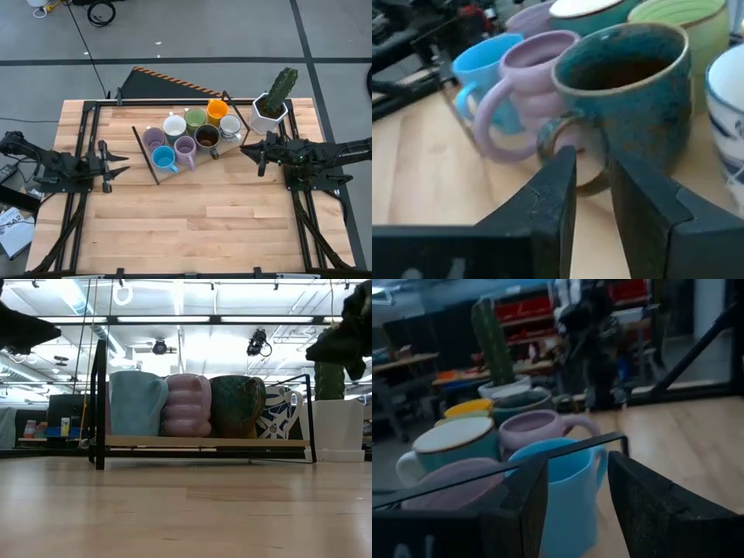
Query: The dark mug at (632, 94) right of the gripper?
Result: yes
Query: Along the gripper's axis, how far is the dark mug at (632, 94) ahead of the jaws?
Result: About 97mm, forward only.
